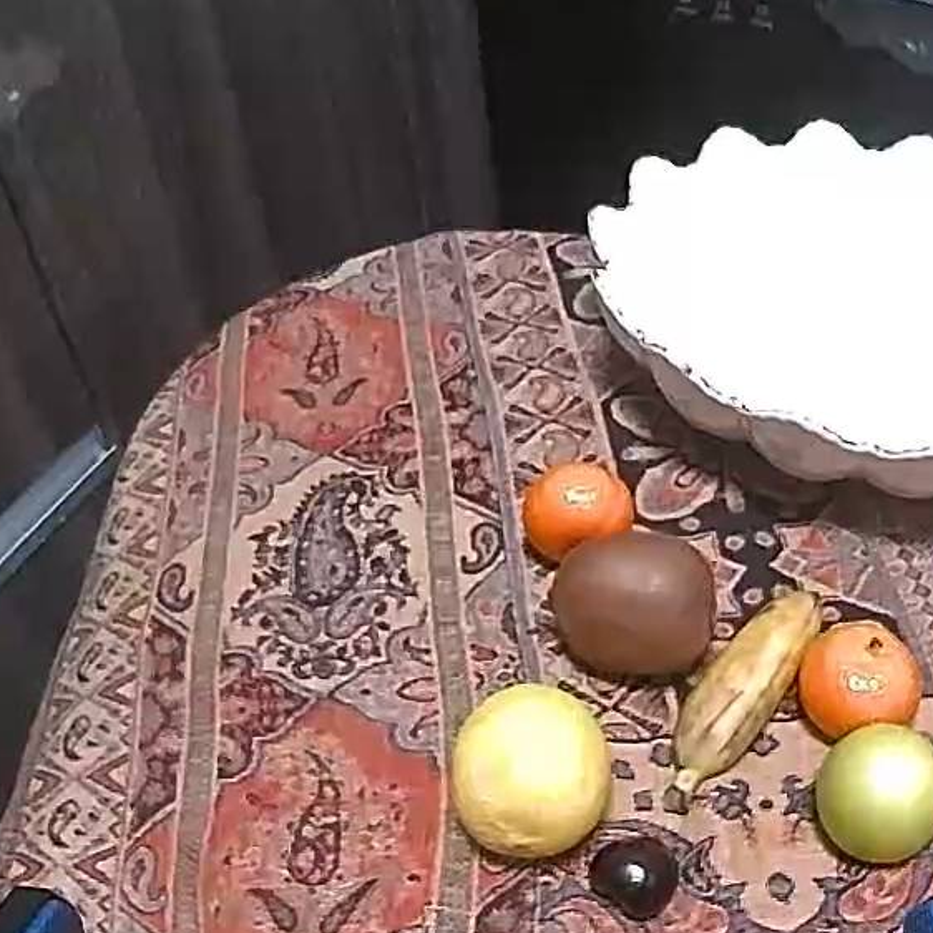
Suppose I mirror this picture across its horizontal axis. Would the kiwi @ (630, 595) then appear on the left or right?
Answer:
right
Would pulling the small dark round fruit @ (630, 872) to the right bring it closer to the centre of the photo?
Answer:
no
